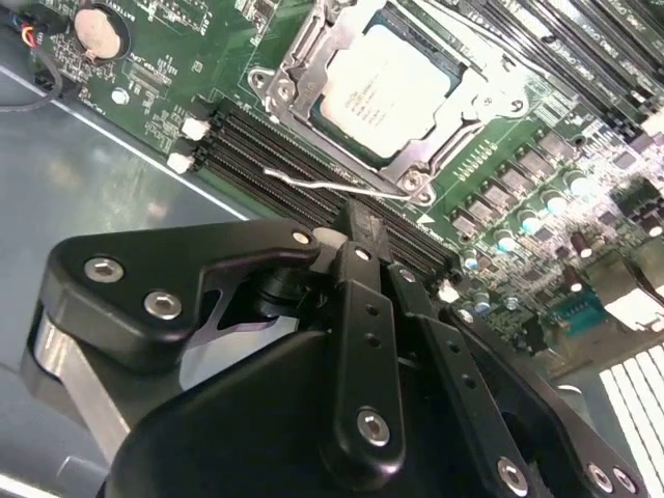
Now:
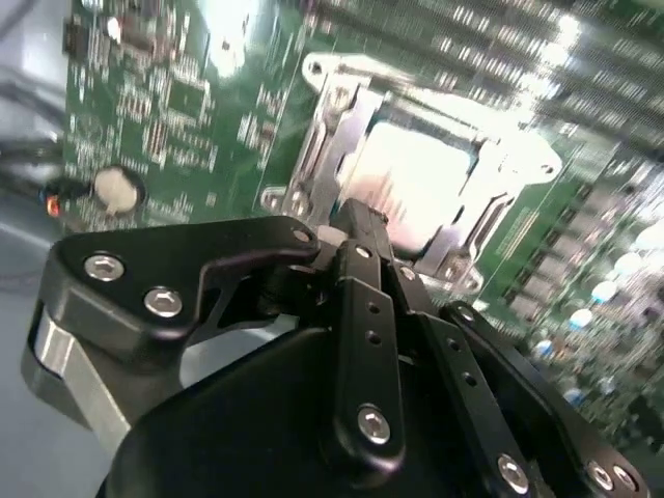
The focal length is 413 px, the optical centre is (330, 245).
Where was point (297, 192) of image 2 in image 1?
[285, 78]
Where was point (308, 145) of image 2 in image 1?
[305, 32]
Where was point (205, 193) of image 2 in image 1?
[193, 58]
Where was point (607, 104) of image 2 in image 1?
[584, 56]
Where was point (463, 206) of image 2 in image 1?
[435, 126]
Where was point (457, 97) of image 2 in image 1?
[456, 14]
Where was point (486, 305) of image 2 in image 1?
[433, 220]
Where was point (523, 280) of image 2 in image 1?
[469, 203]
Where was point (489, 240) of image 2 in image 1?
[449, 161]
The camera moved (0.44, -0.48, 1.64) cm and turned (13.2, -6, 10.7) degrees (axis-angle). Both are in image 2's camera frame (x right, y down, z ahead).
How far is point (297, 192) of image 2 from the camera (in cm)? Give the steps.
Match in image 1: (285, 78)
Lens distortion: small
Corrected for the turn = (285, 78) rotated by (-13.2, 6, -10.7) degrees = (310, 188)
Disparity in x = 310 - 297 = 13 px
Pixels from centre = 310 - 330 = -20 px
Depth = (focal length * move right - pixels from centre * move ahead) / disparity = (413 * 0.44 - (-20) * 1.64) / 13 = (181.72 - (-32.8)) / 13 = 214.52 / 13 = 16.5 cm
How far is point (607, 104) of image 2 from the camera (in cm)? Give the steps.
Match in image 1: (584, 56)
Lens distortion: small
Corrected for the turn = (584, 56) rotated by (-13.2, 6, -10.7) degrees = (590, 108)
Disparity in x = 590 - 607 = -17 px
Pixels from centre = 590 - 330 = 260 px
Depth = (focal length * move right - pixels from centre * move ahead) / disparity = (413 * 0.44 - 260 * 1.64) / (-17) = (181.72 - 426.4) / (-17) = -244.68 / (-17) = 14.4 cm
